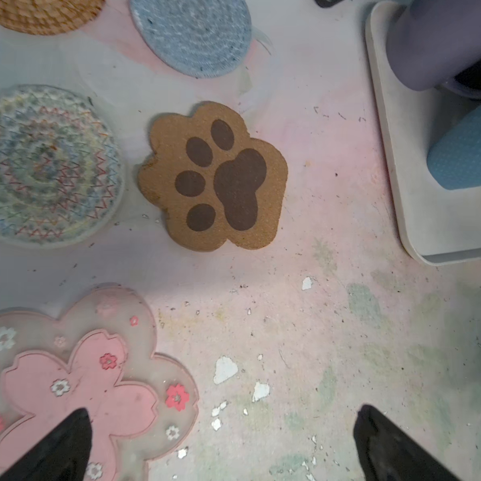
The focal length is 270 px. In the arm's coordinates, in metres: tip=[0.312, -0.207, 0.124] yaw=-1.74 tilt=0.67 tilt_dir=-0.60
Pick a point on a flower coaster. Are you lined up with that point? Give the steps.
Flower coaster: at (68, 387)
Where the gripper would land if lowered straight down: (171, 353)
Error right in the picture ~ -0.068 m
Error up in the picture ~ -0.017 m
Picture right, in the arm's axes = (cos(yaw), sin(yaw)) = (cos(-1.74), sin(-1.74)) = (-0.168, -0.986)
Picture up, in the arm's axes = (-sin(yaw), cos(yaw)) = (0.986, -0.168)
Move = error right * picture right + error up * picture up = -0.068 * (-0.168, -0.986) + (-0.017) * (0.986, -0.168) = (-0.005, 0.070) m
Target = tip + move = (0.312, -0.207) + (-0.005, 0.070) = (0.307, -0.137) m
Distance to move = sqrt((-0.005)**2 + 0.070**2) = 0.070 m
Lined up (within 0.02 m)? 0.070 >= 0.02, so no
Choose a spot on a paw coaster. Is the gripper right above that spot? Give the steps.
Paw coaster: at (213, 178)
Where the gripper would land if lowered straight down: (171, 353)
Error right in the picture ~ 0.030 m
Error up in the picture ~ 0.129 m
Picture right, in the arm's axes = (cos(yaw), sin(yaw)) = (cos(-1.74), sin(-1.74)) = (-0.168, -0.986)
Picture up, in the arm's axes = (-sin(yaw), cos(yaw)) = (0.986, -0.168)
Move = error right * picture right + error up * picture up = 0.030 * (-0.168, -0.986) + 0.129 * (0.986, -0.168) = (0.122, -0.051) m
Target = tip + move = (0.312, -0.207) + (0.122, -0.051) = (0.434, -0.258) m
Distance to move = sqrt(0.122**2 + (-0.051)**2) = 0.132 m
Lined up (within 0.02 m)? 0.132 >= 0.02, so no
